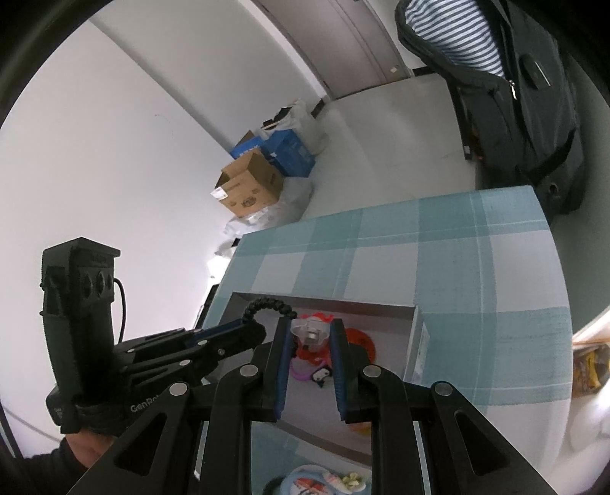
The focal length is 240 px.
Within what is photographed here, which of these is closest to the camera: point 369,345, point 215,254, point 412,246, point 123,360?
point 123,360

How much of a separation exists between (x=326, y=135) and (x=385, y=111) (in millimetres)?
444

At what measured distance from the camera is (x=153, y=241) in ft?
2.785

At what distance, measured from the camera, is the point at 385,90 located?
4.920ft

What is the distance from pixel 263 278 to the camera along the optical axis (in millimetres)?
313

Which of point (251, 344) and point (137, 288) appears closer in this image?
point (251, 344)

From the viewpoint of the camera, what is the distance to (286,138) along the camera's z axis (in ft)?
3.658

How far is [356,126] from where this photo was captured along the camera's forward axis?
1334mm

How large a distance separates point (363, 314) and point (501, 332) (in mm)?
110

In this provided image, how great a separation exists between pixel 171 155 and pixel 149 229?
1.198 feet

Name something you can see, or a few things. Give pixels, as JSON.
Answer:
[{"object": "clear-and-red clip", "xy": [310, 331]}]

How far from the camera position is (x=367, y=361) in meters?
0.086

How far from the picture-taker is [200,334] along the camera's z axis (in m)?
0.159

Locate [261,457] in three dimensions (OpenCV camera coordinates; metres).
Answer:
(-0.049, 0.189, 0.169)

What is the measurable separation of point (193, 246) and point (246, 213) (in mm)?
306

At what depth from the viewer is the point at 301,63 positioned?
5.236 feet

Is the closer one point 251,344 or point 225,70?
point 251,344

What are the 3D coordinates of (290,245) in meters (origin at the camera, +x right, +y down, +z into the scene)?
(-0.029, -0.026, 0.320)
